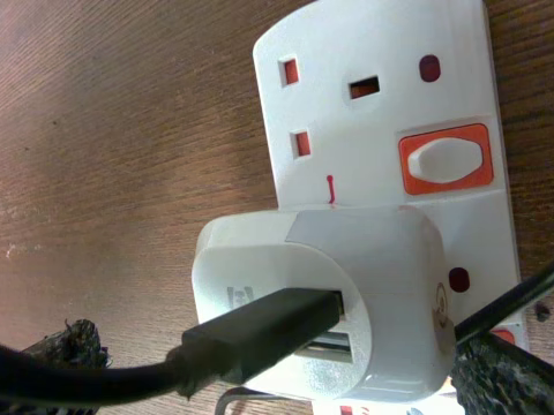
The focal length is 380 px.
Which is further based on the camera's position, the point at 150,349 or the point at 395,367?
the point at 150,349

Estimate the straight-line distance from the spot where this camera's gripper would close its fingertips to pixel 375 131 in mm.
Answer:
62

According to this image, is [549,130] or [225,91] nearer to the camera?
[549,130]

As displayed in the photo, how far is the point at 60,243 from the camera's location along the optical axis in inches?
10.47

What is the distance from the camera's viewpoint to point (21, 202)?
292mm

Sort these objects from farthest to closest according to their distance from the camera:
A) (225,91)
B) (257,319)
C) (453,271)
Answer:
(225,91)
(453,271)
(257,319)

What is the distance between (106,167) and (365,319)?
0.19 metres

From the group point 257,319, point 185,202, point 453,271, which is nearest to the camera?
point 257,319

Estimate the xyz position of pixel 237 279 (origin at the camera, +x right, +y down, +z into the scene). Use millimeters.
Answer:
(-10, 18, 94)

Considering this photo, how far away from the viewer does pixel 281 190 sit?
12.3 centimetres

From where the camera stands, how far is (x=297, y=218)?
0.09 metres

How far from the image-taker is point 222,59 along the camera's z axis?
0.16 m

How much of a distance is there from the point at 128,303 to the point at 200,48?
0.506 ft

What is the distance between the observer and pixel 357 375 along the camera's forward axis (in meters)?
0.08

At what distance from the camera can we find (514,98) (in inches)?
4.14

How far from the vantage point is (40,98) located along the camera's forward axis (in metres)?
0.26

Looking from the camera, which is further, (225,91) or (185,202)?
(185,202)

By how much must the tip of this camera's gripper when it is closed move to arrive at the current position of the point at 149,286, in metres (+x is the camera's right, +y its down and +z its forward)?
(-0.074, 0.011, 0.120)

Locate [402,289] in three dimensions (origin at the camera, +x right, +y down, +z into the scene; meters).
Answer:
(0.025, 0.016, 0.074)

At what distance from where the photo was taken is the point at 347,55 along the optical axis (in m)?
0.11

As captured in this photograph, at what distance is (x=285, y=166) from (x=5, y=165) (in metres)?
0.28

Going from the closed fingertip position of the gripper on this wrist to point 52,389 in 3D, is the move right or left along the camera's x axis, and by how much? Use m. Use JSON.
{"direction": "left", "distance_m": 0.029}

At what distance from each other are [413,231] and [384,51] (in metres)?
0.05

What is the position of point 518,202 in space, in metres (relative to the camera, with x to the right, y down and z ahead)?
(0.071, -0.002, 0.108)

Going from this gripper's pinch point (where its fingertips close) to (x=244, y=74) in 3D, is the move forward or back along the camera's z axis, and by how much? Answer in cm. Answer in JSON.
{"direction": "forward", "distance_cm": 6.3}

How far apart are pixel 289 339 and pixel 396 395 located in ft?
0.11
